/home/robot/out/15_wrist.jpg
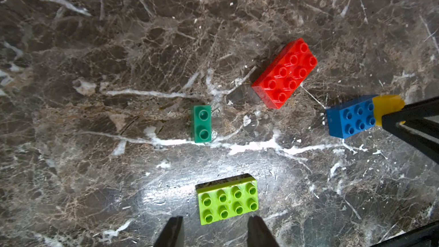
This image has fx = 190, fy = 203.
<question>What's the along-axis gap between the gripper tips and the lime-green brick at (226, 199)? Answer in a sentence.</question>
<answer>That'd be 7.3 centimeters.</answer>
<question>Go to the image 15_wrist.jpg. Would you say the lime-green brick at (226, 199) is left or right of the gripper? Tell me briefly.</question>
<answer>Right for the lime-green brick at (226, 199).</answer>
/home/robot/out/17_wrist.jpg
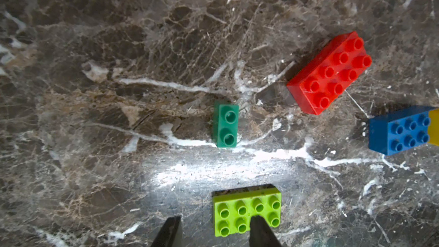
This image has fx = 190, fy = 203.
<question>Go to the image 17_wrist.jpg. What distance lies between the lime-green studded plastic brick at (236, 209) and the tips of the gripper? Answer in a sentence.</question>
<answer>I'd put it at 8.2 centimeters.</answer>
